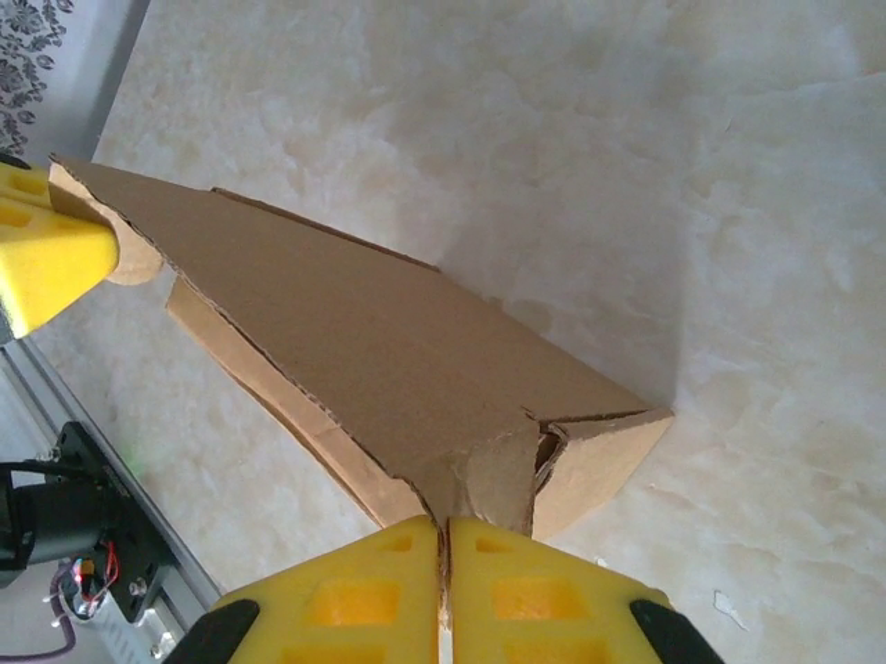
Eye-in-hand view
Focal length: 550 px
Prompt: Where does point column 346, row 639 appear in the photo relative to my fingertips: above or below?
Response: below

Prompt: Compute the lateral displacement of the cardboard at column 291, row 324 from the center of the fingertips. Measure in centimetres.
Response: 3.2 cm left

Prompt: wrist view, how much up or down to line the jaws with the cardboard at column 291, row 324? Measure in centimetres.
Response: 2.6 cm up

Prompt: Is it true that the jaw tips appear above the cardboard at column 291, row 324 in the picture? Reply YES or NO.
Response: NO

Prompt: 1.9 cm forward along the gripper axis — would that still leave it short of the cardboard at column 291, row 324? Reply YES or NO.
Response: YES

